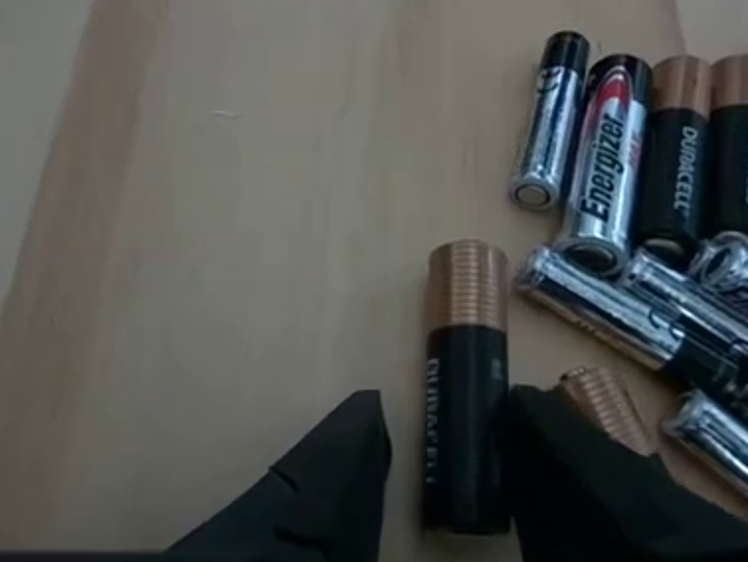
Sliding the camera sideways to centre the black-copper battery at (669,196), which way should it move, right or left? right
Trimming the picture from its right side, which would disappear sooner: the black-copper battery at (669,196) or the black-and-copper battery at (467,289)? the black-copper battery
